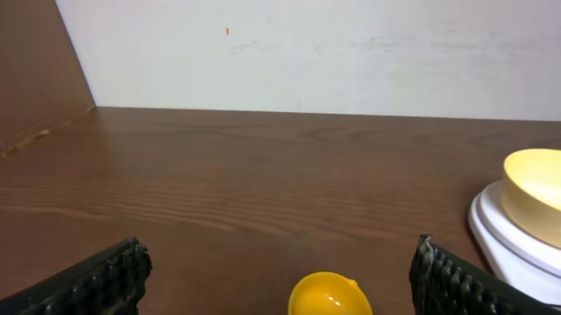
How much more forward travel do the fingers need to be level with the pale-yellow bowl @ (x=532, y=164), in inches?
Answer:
7.8in
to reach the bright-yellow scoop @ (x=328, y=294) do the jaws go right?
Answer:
yep
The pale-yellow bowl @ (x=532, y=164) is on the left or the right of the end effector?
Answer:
right
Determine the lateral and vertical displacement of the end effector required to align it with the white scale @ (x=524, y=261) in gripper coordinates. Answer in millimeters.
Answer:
right: 219mm, down: 125mm
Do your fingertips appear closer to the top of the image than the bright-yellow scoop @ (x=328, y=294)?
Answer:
yep
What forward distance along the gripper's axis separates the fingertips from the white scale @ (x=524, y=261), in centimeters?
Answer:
11.8cm
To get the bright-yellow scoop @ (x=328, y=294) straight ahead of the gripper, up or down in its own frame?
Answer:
down
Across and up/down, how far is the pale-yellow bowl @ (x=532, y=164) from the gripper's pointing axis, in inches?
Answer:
right: 10.5in, down: 2.7in
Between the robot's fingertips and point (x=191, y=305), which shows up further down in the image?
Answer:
point (x=191, y=305)
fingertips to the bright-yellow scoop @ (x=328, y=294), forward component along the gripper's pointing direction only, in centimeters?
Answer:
9.5cm
